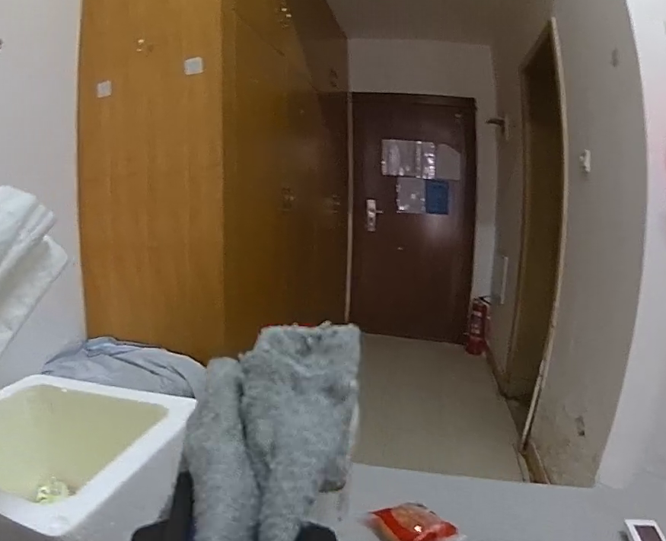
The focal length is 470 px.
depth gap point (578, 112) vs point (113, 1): 0.8 ft
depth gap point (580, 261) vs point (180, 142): 0.8 ft
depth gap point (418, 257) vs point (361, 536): 11.4 ft
